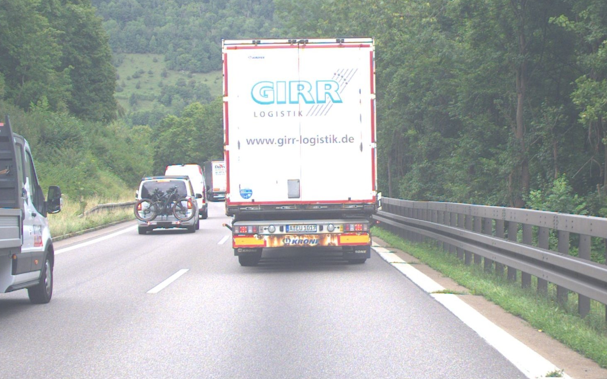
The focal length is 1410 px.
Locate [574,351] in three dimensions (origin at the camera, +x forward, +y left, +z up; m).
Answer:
(13.06, -2.51, -1.49)

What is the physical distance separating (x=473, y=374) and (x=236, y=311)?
6.26 meters

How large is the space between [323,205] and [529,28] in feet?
63.0

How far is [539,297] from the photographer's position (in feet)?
61.0

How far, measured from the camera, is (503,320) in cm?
1590

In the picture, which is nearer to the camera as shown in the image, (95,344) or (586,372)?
(586,372)

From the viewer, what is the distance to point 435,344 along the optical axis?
13.4 m

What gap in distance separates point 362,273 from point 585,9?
19218mm

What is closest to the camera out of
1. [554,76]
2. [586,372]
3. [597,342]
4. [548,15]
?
[586,372]

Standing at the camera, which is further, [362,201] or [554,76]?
[554,76]

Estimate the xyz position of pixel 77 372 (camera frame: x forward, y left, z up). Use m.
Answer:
(11.70, 1.87, -1.51)

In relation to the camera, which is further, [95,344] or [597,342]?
[95,344]

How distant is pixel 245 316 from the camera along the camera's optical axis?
16.6 m

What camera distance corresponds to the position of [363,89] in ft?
75.3

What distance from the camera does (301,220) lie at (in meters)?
26.6

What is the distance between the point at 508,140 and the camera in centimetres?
4819

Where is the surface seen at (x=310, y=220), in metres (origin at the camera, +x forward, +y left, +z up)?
(26.59, -0.13, -0.58)

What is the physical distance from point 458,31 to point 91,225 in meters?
15.1

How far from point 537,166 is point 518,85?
6.40 meters

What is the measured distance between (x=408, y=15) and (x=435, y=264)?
27.3m

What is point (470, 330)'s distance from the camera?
14.7 meters

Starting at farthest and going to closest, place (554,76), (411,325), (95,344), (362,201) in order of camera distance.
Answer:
(554,76) > (362,201) > (411,325) > (95,344)

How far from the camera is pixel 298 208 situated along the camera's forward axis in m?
23.1
